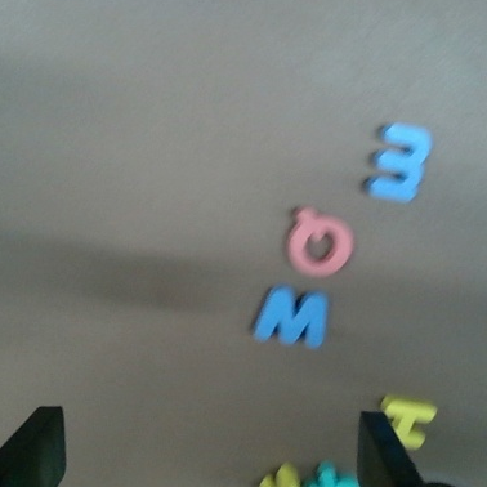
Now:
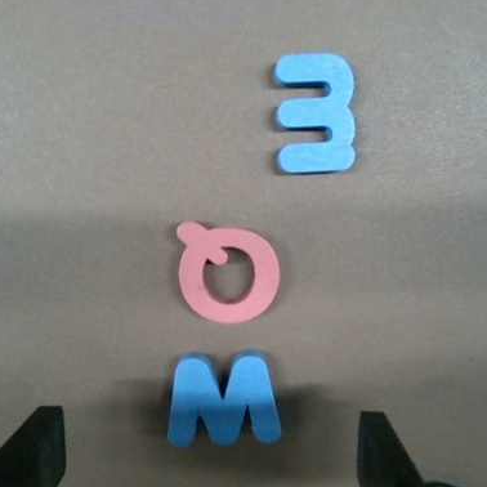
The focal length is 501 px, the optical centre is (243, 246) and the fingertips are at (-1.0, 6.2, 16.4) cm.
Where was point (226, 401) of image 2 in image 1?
[296, 318]
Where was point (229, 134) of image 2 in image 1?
[344, 163]
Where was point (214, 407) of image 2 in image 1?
[287, 320]
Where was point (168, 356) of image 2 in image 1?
[267, 285]
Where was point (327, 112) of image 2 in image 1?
[408, 164]
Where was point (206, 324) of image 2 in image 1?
[297, 272]
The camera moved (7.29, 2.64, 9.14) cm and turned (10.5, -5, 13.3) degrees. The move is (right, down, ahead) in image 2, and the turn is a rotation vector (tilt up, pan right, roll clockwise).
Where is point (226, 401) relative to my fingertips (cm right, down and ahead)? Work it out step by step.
In image 1: (296, 318)
Lens distortion: small
Without the rotation = (296, 318) rotated by (-10.5, 5, -13.3) degrees = (371, 396)
Disparity in x = 371 - 226 = 145 px
Pixels from centre = 371 - 243 = 128 px
Depth = (focal length * move right - pixels from centre * move ahead) / disparity = (501 * 7.29 - 128 * 9.14) / 145 = (3652.29 - 1169.92) / 145 = 2482.37 / 145 = 17.1 cm
Right of the camera = (x - centre x) * depth / focal length = (226 - 243) * 17.1 / 501 = -0.6 cm
Down from the camera = (y - centre y) * depth / focal length = (401 - 246) * 17.1 / 501 = 5.3 cm
Offset = (right, down, depth) - fingertips = (-0.6, 5.3, 17.1) - (-1.0, 6.2, 16.4) = (0.4, -0.9, 0.7) cm
Would closing now pinch that exact spot? maybe
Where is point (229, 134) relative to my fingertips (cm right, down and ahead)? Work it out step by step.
In image 1: (344, 163)
Lens distortion: small
Without the rotation = (344, 163) rotated by (-10.5, 5, -13.3) degrees = (376, 228)
Disparity in x = 376 - 229 = 147 px
Pixels from centre = 376 - 243 = 133 px
Depth = (focal length * move right - pixels from centre * move ahead) / disparity = (501 * 7.29 - 133 * 9.14) / 147 = (3652.29 - 1215.62) / 147 = 2436.67 / 147 = 16.6 cm
Right of the camera = (x - centre x) * depth / focal length = (229 - 243) * 16.6 / 501 = -0.5 cm
Down from the camera = (y - centre y) * depth / focal length = (134 - 246) * 16.6 / 501 = -3.7 cm
Offset = (right, down, depth) - fingertips = (-0.5, -3.7, 16.6) - (-1.0, 6.2, 16.4) = (0.5, -9.9, 0.2) cm
Would closing now pinch that exact spot? no
